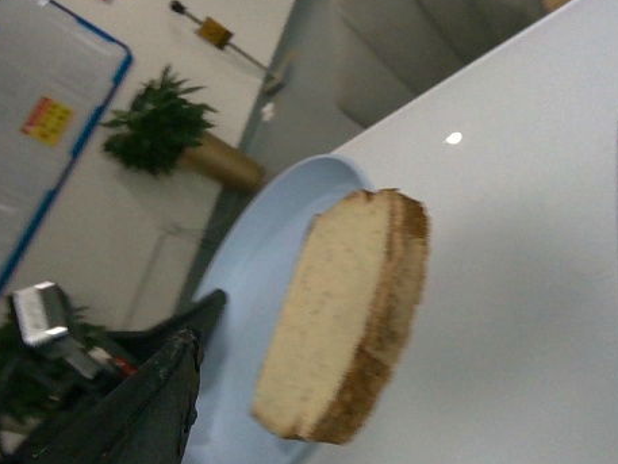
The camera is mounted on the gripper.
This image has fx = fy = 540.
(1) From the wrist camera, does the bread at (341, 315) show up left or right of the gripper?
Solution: Left
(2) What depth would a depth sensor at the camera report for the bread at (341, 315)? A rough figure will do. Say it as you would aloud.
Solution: Eight inches
